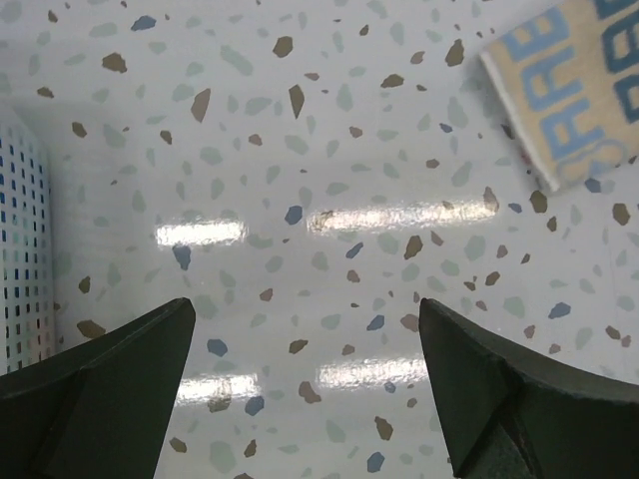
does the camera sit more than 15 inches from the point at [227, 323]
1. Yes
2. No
2
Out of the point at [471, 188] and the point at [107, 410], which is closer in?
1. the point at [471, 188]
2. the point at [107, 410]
2
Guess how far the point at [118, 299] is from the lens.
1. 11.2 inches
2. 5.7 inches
1
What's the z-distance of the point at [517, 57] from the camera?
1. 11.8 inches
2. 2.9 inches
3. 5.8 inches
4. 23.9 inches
1
